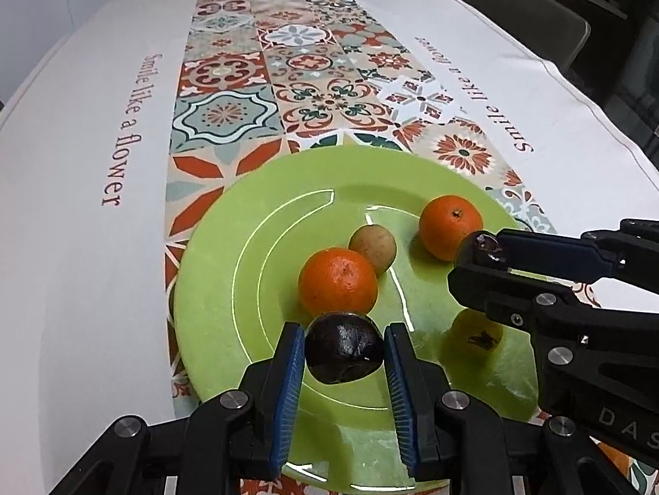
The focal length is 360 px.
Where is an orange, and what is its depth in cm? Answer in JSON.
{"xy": [336, 278], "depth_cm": 17.1}
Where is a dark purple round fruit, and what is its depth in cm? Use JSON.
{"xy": [342, 341], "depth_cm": 11.4}
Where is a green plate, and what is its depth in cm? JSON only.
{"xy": [300, 204], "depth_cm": 23.2}
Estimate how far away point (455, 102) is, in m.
0.360
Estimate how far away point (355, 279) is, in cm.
17.5
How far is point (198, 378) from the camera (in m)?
0.150
